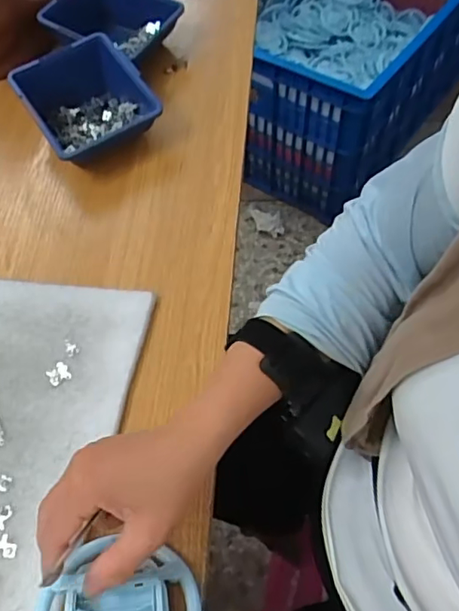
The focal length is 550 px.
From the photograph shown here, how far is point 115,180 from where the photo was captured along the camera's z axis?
1.918ft

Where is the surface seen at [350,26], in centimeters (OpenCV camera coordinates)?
(33.2, -77.0, 153.5)

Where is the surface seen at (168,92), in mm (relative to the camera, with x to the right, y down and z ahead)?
(-73, -253, 644)

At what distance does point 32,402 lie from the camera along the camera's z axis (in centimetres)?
44.3

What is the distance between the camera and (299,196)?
4.583ft

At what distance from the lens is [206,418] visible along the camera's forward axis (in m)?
0.360

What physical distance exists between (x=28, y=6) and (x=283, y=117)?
70.0cm

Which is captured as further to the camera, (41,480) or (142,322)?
(142,322)

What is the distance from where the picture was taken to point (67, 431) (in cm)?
42.9

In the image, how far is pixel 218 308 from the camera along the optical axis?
49.1 centimetres

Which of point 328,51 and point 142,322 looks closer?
point 142,322

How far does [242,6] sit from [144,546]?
2.165ft

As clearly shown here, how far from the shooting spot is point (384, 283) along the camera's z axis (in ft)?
1.275

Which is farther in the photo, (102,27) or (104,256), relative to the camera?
(102,27)

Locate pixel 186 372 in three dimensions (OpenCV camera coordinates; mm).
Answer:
(-36, 56, 457)

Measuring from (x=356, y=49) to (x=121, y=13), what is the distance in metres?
1.007

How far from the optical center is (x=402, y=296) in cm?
39.6

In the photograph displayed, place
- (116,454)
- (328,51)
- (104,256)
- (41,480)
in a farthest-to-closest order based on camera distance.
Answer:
1. (328,51)
2. (104,256)
3. (41,480)
4. (116,454)

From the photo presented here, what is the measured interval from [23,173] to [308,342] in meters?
0.387

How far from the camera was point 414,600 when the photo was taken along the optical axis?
0.360 meters

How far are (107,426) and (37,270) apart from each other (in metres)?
0.181

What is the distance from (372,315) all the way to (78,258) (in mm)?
288

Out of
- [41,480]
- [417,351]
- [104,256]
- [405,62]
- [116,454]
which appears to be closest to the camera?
[417,351]
